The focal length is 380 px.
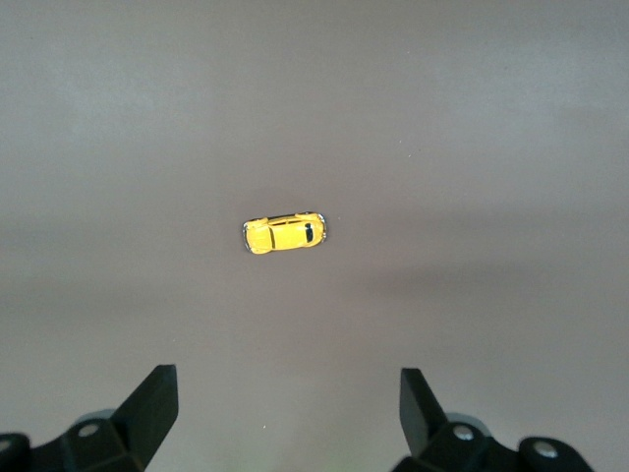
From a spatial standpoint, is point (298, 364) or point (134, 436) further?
point (298, 364)

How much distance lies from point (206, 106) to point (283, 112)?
0.328ft

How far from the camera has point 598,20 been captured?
18.98 inches

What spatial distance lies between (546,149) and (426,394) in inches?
20.25

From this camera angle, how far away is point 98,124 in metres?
0.495

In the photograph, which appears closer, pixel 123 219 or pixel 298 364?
pixel 123 219

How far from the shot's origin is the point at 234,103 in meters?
0.494

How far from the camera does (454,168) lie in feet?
1.716

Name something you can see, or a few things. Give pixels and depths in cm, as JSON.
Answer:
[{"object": "car", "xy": [283, 235], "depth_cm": 50.2}]

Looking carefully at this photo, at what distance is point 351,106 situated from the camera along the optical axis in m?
0.500

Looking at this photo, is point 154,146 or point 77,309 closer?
point 154,146

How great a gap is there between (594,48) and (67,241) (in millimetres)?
756

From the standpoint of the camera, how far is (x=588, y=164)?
52.6 cm

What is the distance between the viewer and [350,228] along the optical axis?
540mm

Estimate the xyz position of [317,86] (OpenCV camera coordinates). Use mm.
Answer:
(1, -196, 492)

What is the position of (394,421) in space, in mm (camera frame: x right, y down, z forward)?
(127, 301, 619)

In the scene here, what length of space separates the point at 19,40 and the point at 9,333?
1.341ft

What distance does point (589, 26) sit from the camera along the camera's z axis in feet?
1.586
